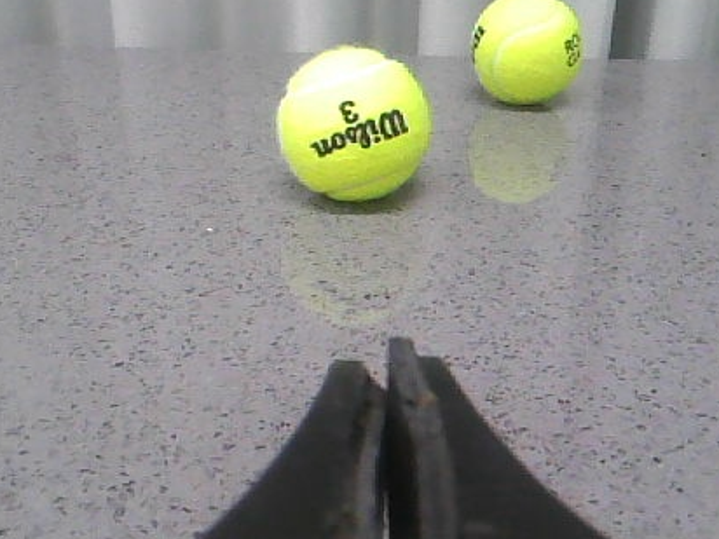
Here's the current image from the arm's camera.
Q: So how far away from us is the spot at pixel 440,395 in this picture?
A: 4 in
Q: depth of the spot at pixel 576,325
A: 11 in
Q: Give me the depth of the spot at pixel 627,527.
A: 8 in
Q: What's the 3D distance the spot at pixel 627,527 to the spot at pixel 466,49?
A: 19 in
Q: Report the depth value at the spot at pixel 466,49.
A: 25 in
